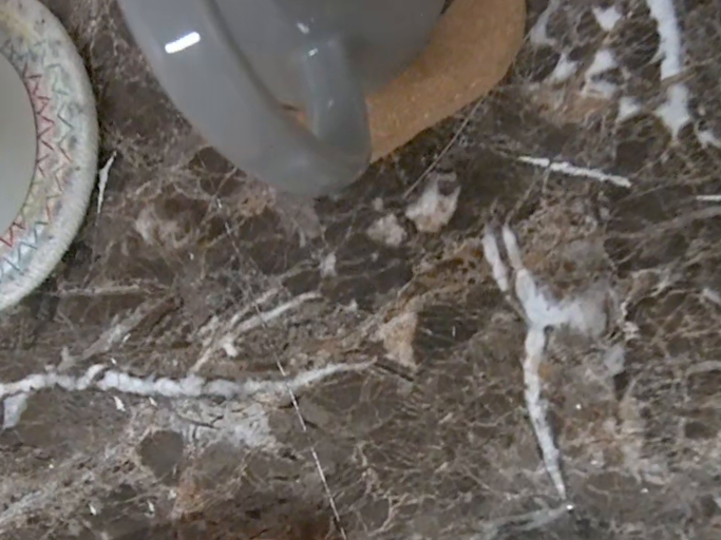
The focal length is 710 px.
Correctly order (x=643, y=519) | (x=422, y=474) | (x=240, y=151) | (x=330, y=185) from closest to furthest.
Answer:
(x=240, y=151), (x=330, y=185), (x=643, y=519), (x=422, y=474)

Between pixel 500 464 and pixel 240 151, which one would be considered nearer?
pixel 240 151

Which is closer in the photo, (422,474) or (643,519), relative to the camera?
(643,519)

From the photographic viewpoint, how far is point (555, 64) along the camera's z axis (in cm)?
19.8

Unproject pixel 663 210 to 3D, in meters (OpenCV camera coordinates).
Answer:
(0.079, -0.014, 0.182)

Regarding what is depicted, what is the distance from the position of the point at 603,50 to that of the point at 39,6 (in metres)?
0.17

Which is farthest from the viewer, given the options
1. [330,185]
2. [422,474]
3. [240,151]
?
[422,474]

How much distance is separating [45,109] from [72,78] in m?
0.01

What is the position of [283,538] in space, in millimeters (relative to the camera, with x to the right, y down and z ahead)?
(-23, 76, 207)

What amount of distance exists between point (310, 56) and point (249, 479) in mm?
114

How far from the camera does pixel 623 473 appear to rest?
0.18m

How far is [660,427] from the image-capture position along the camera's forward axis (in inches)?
6.86

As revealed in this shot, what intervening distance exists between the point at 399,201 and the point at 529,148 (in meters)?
0.04

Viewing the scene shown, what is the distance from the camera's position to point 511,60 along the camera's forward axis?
0.20 metres

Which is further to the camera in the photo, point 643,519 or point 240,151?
point 643,519

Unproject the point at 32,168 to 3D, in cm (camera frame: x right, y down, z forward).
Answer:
(-10.2, -2.7, 24.5)

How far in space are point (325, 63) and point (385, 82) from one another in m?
0.03

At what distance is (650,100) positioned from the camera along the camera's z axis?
188 mm

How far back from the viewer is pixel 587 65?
195mm

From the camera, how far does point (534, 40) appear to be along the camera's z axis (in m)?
0.20

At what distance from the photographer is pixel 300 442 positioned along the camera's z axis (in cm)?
21.0

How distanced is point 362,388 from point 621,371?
2.85 inches

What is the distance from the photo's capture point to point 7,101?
237mm
